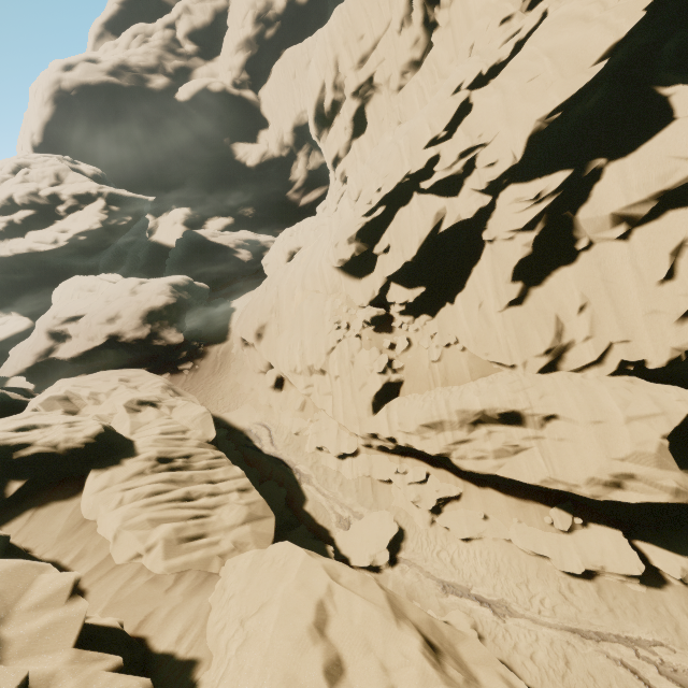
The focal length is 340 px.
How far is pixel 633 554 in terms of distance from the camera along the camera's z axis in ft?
38.1

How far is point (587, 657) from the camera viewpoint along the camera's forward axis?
32.2ft

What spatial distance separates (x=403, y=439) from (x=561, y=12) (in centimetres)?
1835

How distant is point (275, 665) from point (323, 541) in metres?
7.72

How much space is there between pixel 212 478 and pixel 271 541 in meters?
3.72

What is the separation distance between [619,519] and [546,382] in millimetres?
5522

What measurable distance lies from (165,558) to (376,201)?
58.4ft

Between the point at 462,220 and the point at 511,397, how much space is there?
803 centimetres

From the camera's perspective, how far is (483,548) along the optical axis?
43.3ft

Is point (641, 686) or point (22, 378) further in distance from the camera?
point (22, 378)

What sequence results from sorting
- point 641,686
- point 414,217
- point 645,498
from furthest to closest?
point 414,217, point 645,498, point 641,686

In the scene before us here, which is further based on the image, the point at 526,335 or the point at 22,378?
the point at 22,378

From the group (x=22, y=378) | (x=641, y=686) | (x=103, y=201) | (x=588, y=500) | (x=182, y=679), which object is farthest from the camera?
(x=103, y=201)

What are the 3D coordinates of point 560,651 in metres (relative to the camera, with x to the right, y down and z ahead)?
(6.26, 8.90, 9.95)

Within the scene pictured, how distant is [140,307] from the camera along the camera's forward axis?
106 ft

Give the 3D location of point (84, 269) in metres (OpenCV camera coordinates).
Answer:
(-39.10, -11.25, 51.81)

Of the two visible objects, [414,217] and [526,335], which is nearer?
[526,335]

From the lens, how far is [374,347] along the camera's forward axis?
1852cm

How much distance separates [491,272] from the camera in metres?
15.1

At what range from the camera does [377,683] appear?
271 inches

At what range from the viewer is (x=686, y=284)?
11.0 metres

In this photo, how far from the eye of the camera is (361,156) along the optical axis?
35.1 metres

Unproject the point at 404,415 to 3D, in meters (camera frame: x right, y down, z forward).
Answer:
(2.71, 3.19, 15.36)
